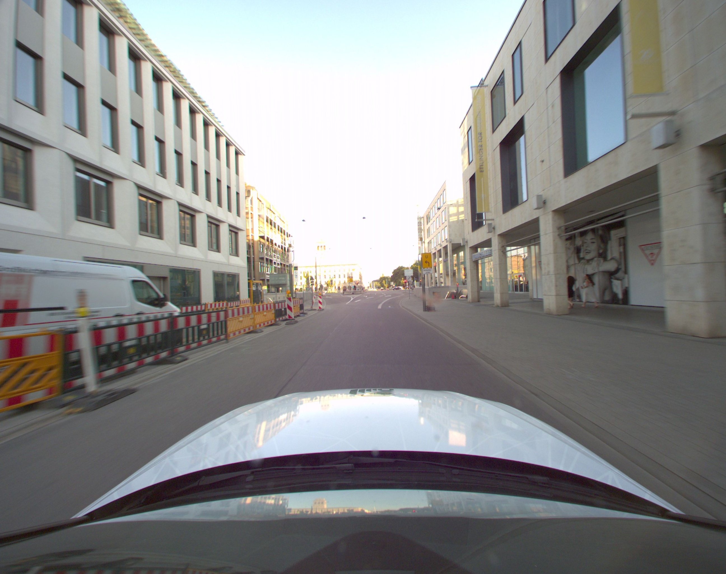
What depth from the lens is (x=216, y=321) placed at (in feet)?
25.8

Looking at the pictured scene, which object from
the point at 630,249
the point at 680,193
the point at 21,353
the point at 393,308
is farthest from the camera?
the point at 393,308

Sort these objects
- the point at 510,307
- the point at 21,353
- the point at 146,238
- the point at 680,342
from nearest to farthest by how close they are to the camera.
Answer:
the point at 21,353 → the point at 680,342 → the point at 146,238 → the point at 510,307

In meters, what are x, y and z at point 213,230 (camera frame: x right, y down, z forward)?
(-10.73, -3.75, 18.78)

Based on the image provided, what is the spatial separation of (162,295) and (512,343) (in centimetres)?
978

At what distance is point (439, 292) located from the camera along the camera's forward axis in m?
38.4

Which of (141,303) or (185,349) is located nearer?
(185,349)

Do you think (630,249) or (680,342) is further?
(630,249)

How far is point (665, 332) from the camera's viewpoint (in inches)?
268

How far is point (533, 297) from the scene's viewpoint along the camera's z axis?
721 inches

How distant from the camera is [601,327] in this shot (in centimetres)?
792

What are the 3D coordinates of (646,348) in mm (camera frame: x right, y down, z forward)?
(5651, 1260, 5515)

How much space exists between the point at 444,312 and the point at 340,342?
9113 mm

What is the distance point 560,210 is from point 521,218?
2353 millimetres

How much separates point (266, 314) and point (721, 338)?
526 inches

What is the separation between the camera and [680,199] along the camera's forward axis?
21.1 ft

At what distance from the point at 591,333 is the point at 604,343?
1.39 meters

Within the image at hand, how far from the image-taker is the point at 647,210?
7456 millimetres

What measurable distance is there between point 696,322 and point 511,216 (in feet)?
30.6

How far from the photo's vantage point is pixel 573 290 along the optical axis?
1272 centimetres

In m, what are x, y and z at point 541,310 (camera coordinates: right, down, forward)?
(8.16, 1.18, 12.78)

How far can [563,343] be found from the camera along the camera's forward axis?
6353 mm
